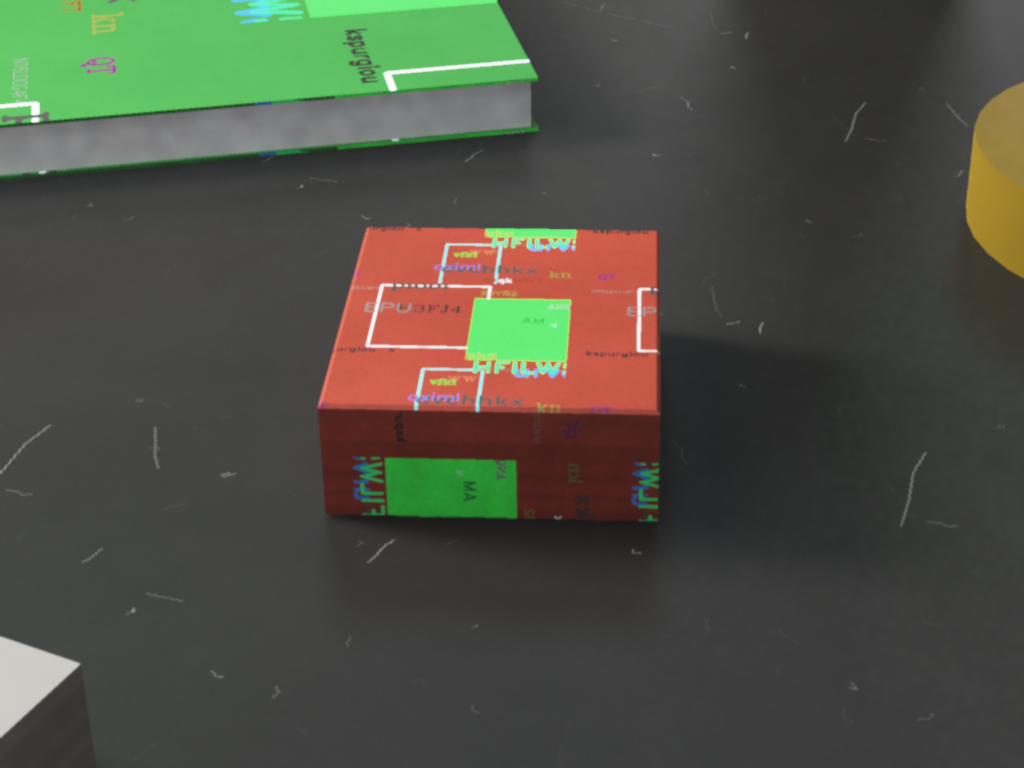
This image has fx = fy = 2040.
In camera coordinates, the box seen at (497,377) has a depth of 17.0 inches.
The estimated depth of the spot at (983,470) from the camera is 17.7 inches.
The distance separating the box seen at (497,377) and the spot at (983,470) is roughly 4.3 inches.
The spot at (211,281) is at a depth of 21.0 inches.
